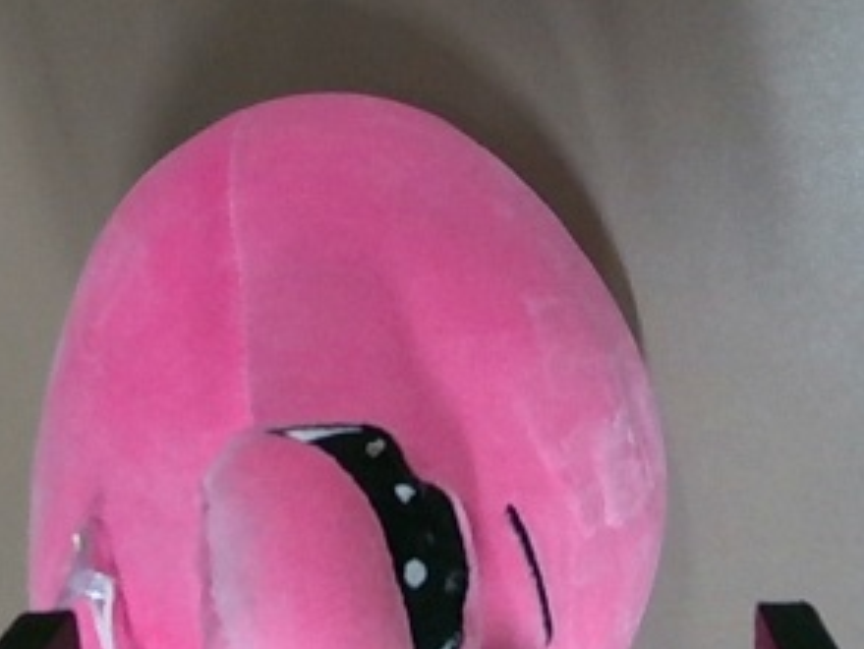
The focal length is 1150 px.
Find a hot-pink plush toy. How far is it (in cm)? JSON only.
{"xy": [349, 500], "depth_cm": 17.5}
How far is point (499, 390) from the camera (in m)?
0.23
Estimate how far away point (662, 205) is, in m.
0.33
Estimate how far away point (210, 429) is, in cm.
22.2
